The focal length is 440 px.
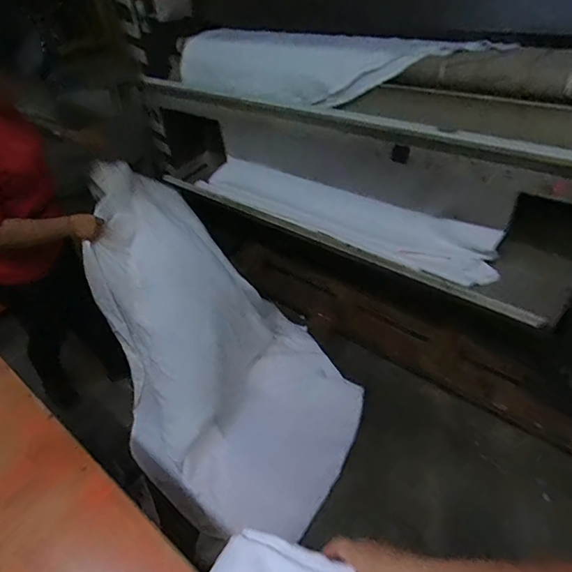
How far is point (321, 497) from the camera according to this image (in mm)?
1436

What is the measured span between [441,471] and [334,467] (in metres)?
0.360

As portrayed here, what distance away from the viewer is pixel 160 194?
5.401 feet

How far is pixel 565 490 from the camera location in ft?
4.466

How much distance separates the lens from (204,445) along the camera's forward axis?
1.491 m

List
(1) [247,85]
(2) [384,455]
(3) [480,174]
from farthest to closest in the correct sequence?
(1) [247,85] > (2) [384,455] > (3) [480,174]

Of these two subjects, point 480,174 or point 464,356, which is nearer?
point 480,174

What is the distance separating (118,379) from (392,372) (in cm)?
109.4

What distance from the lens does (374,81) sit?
132.5cm

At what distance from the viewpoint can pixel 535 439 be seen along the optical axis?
1.442 m

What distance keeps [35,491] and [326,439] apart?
1049 millimetres

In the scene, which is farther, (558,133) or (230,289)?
(230,289)

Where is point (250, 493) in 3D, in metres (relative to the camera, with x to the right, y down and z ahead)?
(-0.114, 0.672, 1.432)

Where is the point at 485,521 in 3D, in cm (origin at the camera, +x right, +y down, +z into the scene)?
(62.9, 74.4, 139.8)

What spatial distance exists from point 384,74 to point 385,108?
13.2 centimetres

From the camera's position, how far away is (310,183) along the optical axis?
177.0cm

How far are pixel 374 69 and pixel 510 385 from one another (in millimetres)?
1117

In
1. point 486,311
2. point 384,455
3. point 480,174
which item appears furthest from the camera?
point 384,455

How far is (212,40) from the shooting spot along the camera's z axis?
1.789 metres

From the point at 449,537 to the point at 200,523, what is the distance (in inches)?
30.97

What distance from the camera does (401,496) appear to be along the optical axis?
148.7cm

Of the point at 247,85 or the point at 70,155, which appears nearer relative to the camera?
the point at 70,155

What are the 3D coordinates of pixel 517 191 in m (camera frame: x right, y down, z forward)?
(0.555, -0.226, 1.059)
